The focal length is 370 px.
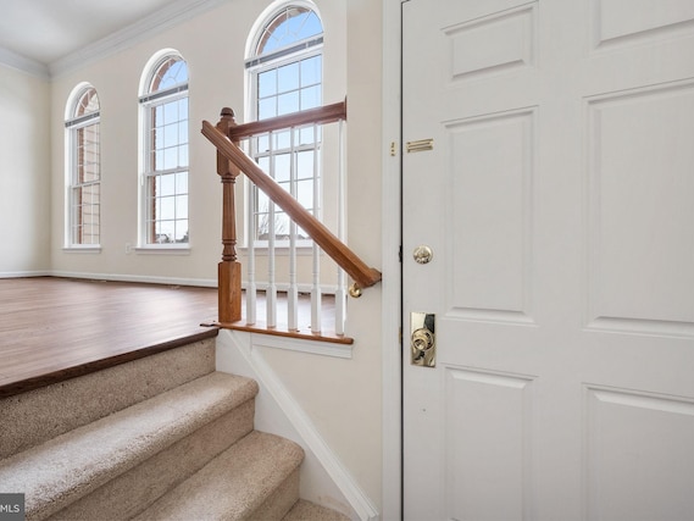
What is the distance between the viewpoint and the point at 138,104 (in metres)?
4.61

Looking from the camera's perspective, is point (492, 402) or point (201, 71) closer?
point (492, 402)

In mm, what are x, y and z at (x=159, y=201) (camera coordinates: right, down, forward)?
(-2380, -740, 4628)

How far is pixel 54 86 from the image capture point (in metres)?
5.49

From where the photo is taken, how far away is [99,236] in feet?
16.7

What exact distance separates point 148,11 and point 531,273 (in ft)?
17.1

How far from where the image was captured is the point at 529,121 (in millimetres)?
1193

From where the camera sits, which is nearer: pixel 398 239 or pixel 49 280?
pixel 398 239

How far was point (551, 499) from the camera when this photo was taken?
3.93 ft

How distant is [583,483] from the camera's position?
1.16 metres

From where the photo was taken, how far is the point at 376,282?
1391mm

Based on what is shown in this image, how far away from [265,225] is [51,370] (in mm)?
2951

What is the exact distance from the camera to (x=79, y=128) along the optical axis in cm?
534

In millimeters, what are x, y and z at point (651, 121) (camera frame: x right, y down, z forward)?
(837, -382, 1067)

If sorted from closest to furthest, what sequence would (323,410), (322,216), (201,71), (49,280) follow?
(323,410) → (322,216) → (201,71) → (49,280)

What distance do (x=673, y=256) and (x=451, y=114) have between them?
756 mm

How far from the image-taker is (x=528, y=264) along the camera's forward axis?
1200 mm

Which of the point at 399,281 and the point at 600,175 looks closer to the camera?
the point at 600,175

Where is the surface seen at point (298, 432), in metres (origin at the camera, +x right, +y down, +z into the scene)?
(-0.21, 0.73, 1.59)

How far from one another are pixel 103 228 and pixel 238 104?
273 centimetres

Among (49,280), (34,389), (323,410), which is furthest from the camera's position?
(49,280)

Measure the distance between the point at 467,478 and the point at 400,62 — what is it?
147cm

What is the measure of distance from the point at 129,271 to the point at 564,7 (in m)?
5.10
